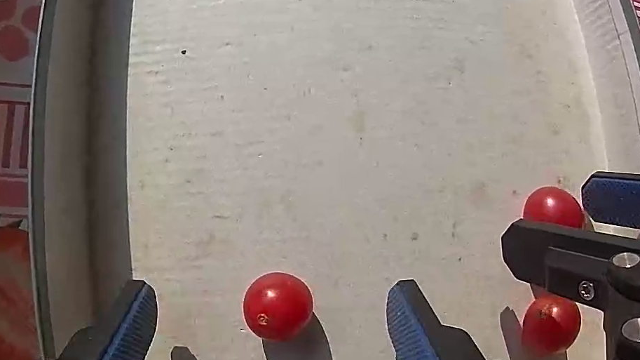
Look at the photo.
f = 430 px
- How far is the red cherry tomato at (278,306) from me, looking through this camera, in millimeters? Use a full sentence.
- From where the picture was taken, the red cherry tomato at (278,306) is about 114 millimeters away.
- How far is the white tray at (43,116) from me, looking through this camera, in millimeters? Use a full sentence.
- From where the picture was taken, the white tray at (43,116) is about 110 millimeters away.
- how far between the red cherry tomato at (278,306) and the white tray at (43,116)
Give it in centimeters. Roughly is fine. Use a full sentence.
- A straight line from the red cherry tomato at (278,306) to the white tray at (43,116) would be 8 centimeters long.
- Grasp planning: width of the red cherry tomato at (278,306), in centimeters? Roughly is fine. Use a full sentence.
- The real width of the red cherry tomato at (278,306) is roughly 2 centimeters.
